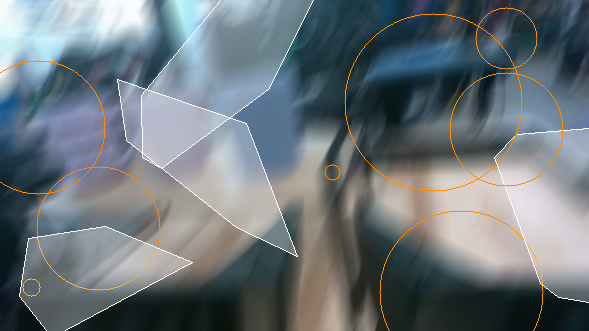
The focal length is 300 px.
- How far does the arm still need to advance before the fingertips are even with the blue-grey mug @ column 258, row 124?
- Estimated 19.1 cm.
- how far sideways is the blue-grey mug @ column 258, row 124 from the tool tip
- 4.7 cm to the left.
